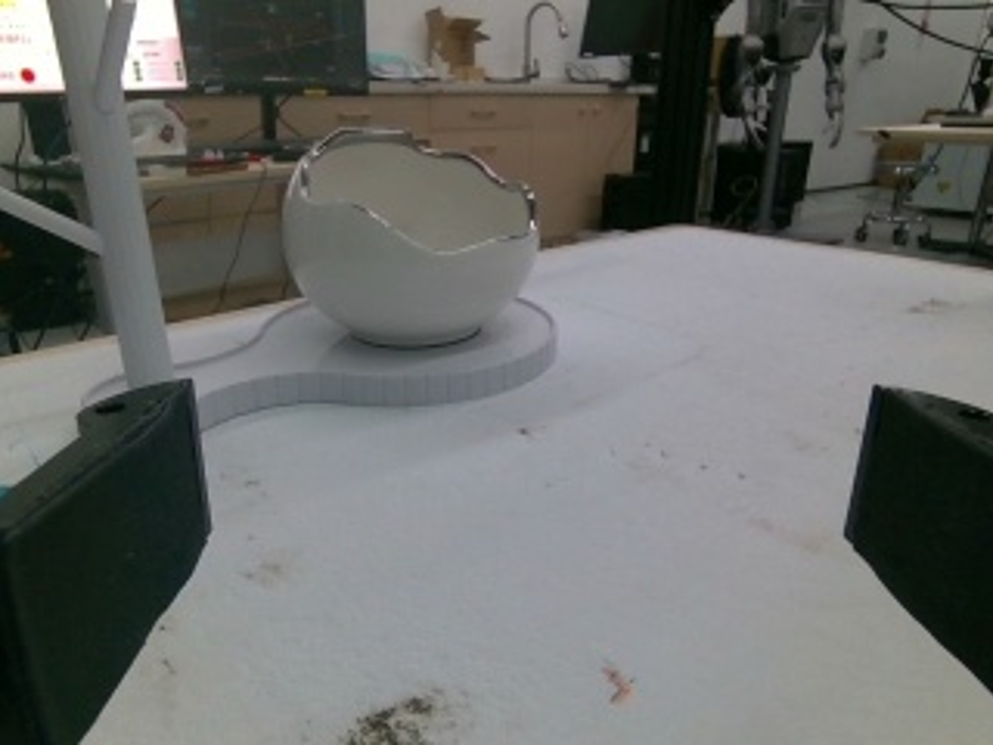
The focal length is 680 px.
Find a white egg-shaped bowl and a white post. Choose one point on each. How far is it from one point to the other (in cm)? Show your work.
White egg-shaped bowl: pixel (411, 274), depth ≈ 31.0 cm
White post: pixel (100, 125), depth ≈ 25.3 cm
Difference across the image ≈ 12.3 cm
Depth difference = 31.0 − 25.3 = 5.7 cm
Total distance = √(difference across the image² + depth difference²) = √(12.3² + 5.7²) = 13.6 cm
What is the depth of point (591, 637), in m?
0.18
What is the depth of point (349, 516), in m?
0.23
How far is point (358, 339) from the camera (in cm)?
36.3
